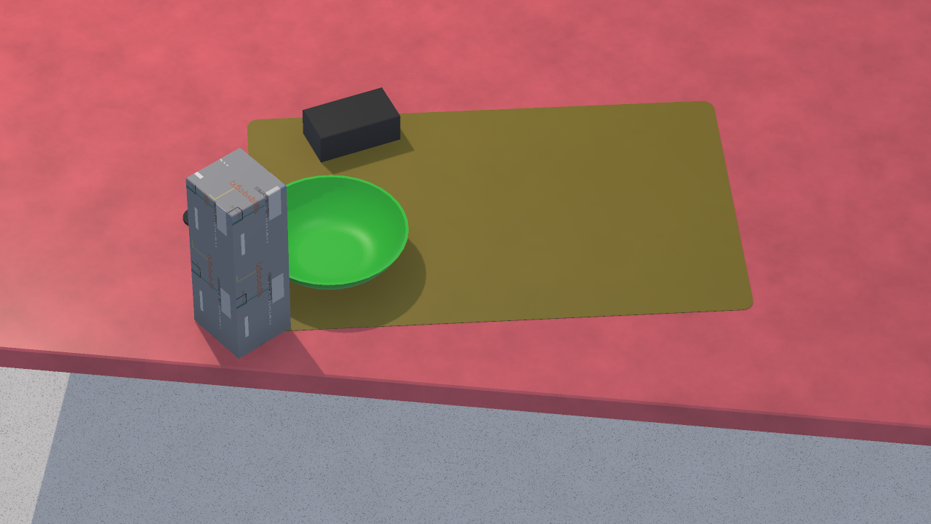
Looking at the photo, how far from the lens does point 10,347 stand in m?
3.175

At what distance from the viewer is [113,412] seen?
4.025 m

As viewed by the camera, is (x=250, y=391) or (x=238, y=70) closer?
(x=238, y=70)

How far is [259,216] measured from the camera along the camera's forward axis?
10.036 feet

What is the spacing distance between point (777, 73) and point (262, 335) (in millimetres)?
684

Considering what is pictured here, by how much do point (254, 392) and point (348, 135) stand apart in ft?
2.516

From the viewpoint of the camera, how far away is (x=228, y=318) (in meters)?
3.142

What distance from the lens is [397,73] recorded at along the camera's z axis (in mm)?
3476

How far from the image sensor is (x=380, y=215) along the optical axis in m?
3.287

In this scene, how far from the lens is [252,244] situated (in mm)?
3076

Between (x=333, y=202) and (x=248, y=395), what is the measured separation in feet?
2.603

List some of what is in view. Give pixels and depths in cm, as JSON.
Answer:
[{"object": "box", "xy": [239, 252], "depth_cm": 306.9}]

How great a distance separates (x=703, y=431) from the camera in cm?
401.8

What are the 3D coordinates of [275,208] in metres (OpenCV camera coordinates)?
(-0.183, -0.051, 3.069)

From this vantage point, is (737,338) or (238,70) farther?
(238,70)

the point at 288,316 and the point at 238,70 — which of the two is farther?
the point at 238,70

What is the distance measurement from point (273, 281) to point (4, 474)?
931 mm

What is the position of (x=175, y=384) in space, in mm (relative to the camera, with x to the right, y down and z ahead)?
(-368, 156, 4061)
